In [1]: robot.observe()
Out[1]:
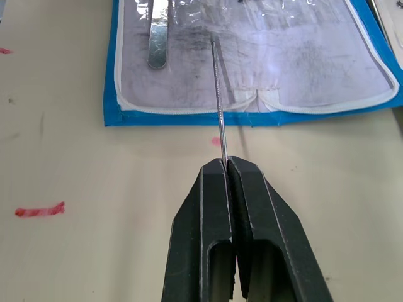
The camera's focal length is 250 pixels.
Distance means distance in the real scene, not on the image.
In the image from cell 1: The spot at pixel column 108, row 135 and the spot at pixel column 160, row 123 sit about 0.03 m from each other.
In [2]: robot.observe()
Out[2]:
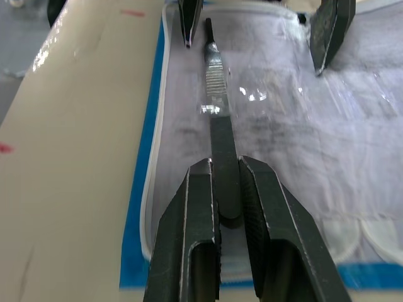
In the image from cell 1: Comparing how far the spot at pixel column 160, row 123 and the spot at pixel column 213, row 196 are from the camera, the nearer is the spot at pixel column 213, row 196.
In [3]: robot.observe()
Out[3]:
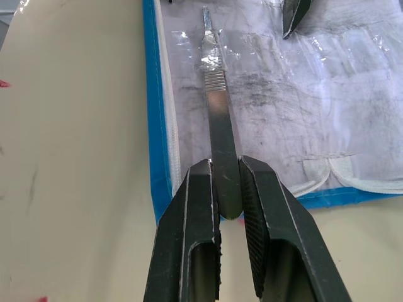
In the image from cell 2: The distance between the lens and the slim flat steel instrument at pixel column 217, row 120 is 0.12 m.
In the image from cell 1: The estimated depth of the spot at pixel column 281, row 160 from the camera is 0.15 m.
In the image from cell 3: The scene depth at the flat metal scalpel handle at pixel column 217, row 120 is 0.11 m.
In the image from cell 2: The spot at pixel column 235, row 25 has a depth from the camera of 0.16 m.
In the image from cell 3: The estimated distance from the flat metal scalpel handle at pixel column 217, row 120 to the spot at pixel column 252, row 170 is 0.04 m.
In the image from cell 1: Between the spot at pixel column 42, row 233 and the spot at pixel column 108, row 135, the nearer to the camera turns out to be the spot at pixel column 42, row 233.
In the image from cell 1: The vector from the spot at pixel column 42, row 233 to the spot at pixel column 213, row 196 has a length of 0.11 m.
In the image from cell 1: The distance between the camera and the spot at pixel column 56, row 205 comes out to 0.13 m.
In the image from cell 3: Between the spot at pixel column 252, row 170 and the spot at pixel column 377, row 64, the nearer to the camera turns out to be the spot at pixel column 252, row 170.
